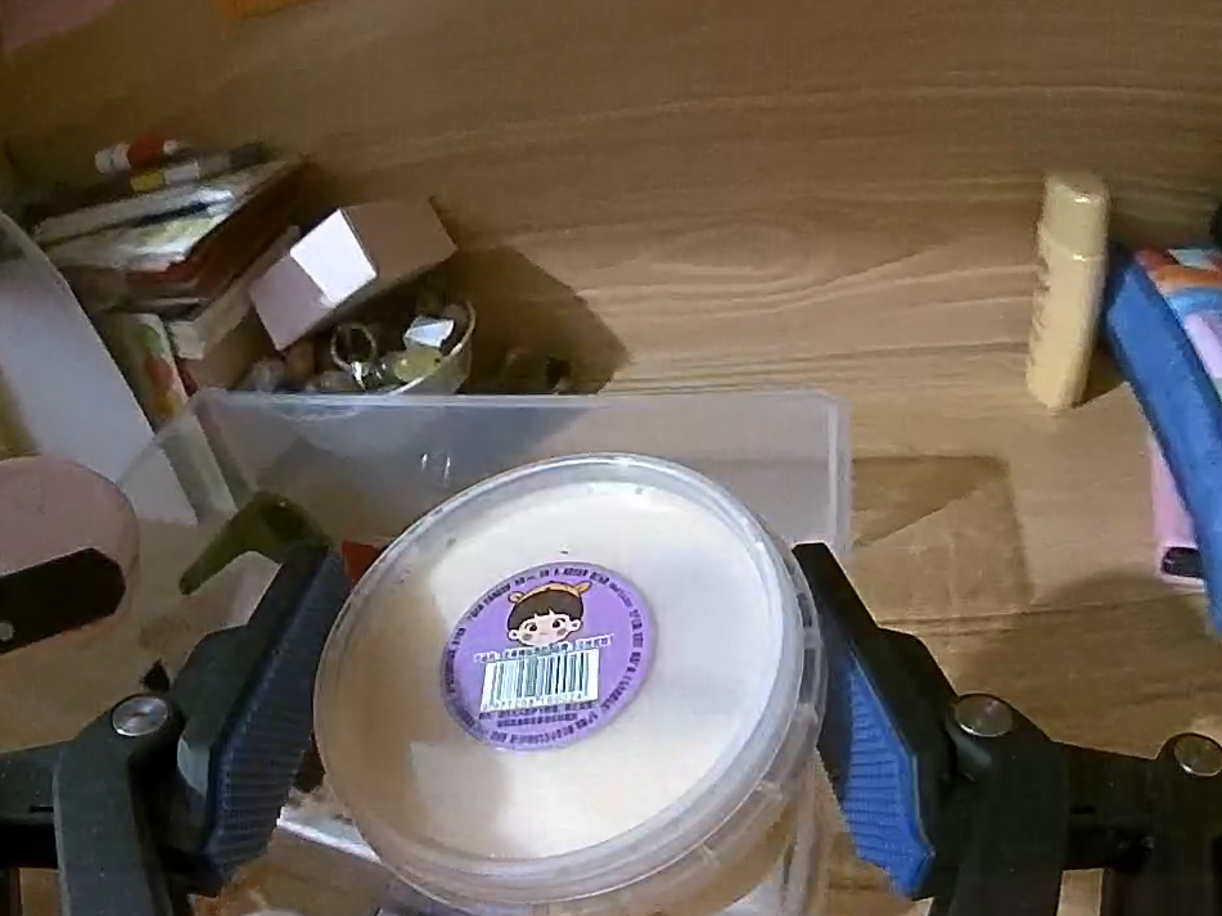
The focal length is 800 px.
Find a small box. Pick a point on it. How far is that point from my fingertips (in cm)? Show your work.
Where the fingertips would meet: at (561, 580), depth ~ 12.9 cm
Small box: at (357, 252), depth ~ 32.2 cm
Forward = object depth - fingertip depth = 32.2 - 12.9 = 19.3 cm
Right of the fingertips ~ -8.3 cm
Down from the fingertips ~ -8.2 cm
Straight-line distance = sqrt(forward**2 + right**2 + down**2) = sqrt(19.3**2 + (-8.3)**2 + (-8.2)**2) = 22.6 cm
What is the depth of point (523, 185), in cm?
36.6
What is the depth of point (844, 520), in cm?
19.3
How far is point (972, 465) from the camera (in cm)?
29.0
